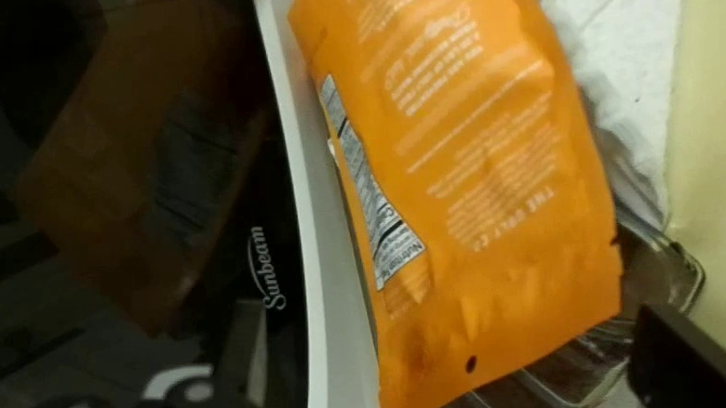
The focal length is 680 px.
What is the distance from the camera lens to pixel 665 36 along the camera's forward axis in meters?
0.245

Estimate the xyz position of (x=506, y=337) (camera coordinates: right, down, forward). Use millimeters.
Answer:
(41, 39, 199)

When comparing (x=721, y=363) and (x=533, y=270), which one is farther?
(x=533, y=270)

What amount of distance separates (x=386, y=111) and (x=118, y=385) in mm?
165

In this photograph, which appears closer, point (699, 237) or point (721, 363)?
point (721, 363)

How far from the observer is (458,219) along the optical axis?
0.227 meters

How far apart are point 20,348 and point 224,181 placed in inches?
4.73

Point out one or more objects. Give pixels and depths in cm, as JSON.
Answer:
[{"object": "orange packet", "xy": [460, 167], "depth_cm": 22.5}]

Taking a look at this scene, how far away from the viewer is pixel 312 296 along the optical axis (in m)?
0.342

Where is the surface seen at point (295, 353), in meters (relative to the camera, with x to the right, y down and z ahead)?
(-0.035, 0.077, 0.344)

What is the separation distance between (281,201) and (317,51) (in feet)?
0.276

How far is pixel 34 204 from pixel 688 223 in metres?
0.246

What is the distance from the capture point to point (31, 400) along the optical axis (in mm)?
249

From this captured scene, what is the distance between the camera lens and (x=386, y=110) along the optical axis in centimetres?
24.4

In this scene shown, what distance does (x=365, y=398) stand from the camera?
37.8 cm

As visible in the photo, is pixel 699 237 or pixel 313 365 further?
pixel 313 365

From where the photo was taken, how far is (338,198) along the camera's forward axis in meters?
0.348

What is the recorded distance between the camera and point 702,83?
24.3 centimetres
